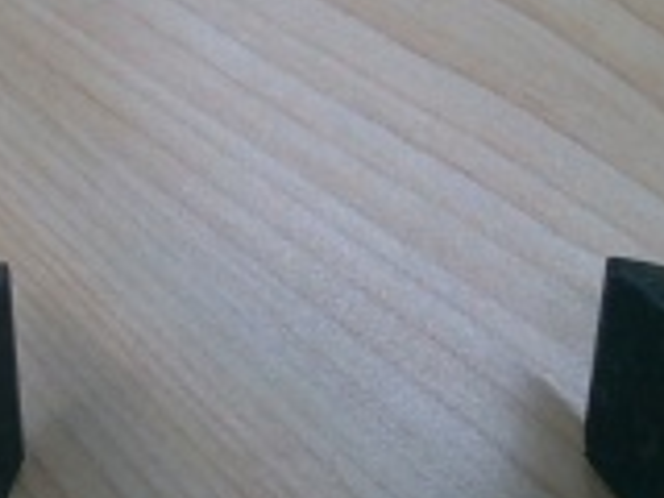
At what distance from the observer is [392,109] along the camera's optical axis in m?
0.132

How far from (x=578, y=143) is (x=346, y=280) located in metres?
0.041

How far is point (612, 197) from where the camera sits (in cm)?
12.8

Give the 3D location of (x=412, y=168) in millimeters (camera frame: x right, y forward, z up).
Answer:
(11, 127, 11)

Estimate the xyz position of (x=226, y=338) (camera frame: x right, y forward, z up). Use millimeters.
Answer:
(-13, 111, -11)

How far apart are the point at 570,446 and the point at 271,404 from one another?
0.115 feet

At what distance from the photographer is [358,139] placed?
0.423 feet

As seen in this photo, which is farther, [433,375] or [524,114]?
[524,114]

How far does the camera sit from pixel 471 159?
0.129m

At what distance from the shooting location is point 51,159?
4.81 inches

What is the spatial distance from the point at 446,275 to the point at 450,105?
28 millimetres

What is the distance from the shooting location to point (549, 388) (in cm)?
11.2

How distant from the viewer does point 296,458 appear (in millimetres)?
104

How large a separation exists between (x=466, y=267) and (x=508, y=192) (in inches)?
0.54

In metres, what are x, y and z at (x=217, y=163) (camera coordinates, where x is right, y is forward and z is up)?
(-0.016, 0.124, 0.012)

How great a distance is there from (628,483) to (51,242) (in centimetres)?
7.4

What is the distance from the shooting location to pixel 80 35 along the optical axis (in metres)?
0.135

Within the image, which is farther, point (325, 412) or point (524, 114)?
point (524, 114)

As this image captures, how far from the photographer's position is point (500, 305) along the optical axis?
117 millimetres

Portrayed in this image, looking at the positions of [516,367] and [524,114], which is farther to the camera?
[524,114]

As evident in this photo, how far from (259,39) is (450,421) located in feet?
0.211
